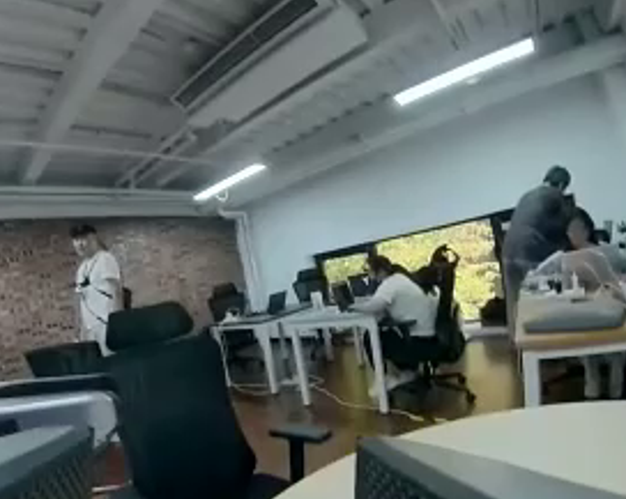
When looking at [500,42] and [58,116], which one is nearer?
[58,116]

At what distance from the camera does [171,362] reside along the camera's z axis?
1119 mm

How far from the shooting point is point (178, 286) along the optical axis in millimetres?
4594

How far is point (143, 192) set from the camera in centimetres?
399.5

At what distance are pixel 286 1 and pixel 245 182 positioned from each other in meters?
3.185

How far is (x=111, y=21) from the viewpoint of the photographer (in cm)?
152.0

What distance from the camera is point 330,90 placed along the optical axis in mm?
3547

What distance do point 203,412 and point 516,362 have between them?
2.874 metres

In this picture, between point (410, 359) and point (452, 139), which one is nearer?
point (410, 359)

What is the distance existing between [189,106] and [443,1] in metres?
2.013

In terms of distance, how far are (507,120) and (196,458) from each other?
4.144 metres

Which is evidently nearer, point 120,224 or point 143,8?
point 143,8

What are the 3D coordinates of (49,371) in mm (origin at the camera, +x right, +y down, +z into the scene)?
(-1432, 690, 1497)

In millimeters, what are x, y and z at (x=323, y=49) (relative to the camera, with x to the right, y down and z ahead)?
(121, -1395, 2305)

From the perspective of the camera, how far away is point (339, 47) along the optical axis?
232.4 cm

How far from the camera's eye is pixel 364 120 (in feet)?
13.232

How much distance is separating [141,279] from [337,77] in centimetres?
335.8

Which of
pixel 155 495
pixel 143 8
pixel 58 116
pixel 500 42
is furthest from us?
pixel 500 42

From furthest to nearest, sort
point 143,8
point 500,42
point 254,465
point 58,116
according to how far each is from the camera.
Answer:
point 500,42, point 58,116, point 143,8, point 254,465

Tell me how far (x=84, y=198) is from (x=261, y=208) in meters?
2.687

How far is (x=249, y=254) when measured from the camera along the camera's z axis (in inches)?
213.74

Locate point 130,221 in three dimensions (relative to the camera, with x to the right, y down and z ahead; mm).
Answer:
(-2425, -397, 4215)

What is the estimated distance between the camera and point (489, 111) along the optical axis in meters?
3.667
